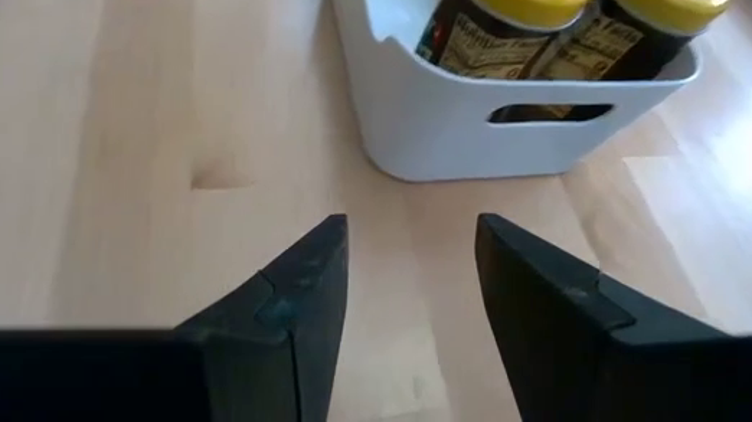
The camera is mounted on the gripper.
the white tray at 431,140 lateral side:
right
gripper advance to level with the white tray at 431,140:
8.9 cm
